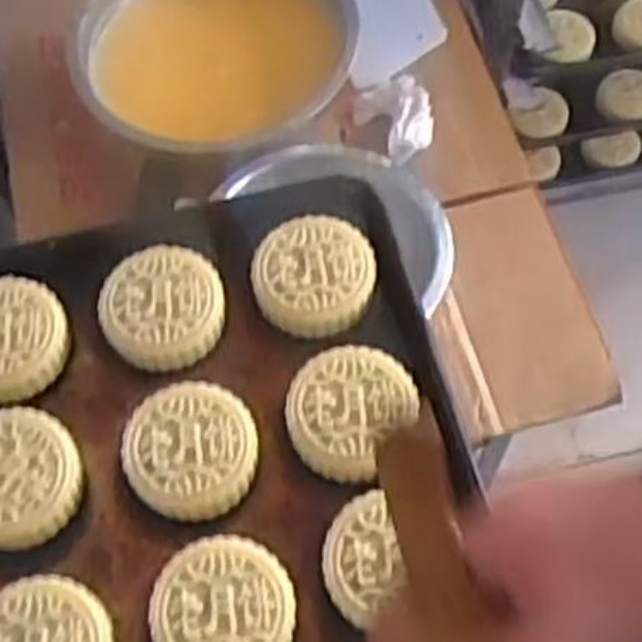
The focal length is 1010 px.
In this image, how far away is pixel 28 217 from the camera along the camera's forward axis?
0.826 meters

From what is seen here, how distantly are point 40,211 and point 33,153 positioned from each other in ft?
0.164

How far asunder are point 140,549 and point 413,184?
0.355 meters

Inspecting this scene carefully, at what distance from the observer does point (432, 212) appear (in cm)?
76.1

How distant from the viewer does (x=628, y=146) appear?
49.11 inches

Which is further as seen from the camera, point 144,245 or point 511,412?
point 511,412

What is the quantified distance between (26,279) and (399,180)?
298 mm

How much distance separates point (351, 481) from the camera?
567mm

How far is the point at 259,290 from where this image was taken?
1.966 feet

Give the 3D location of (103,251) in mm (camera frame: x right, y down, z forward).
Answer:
(-133, -43, 620)

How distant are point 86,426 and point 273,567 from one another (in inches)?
5.57

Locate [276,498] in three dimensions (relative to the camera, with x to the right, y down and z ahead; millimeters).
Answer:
(-24, 96, 555)

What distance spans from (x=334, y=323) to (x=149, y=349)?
10.8 centimetres

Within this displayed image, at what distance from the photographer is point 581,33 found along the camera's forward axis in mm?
1123

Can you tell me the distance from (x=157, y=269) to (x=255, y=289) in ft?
0.194

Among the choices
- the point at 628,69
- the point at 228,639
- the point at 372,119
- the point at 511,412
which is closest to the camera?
the point at 228,639

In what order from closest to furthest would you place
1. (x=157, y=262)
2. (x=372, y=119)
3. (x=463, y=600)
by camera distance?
1. (x=463, y=600)
2. (x=157, y=262)
3. (x=372, y=119)

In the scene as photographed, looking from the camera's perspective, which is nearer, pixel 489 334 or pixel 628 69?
pixel 489 334

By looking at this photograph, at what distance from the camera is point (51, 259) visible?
0.613 meters

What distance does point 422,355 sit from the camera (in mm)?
576

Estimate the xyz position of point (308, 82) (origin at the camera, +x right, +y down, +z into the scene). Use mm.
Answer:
(-11, -209, 878)

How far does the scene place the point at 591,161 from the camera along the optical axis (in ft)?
4.131

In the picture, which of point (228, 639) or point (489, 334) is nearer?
point (228, 639)
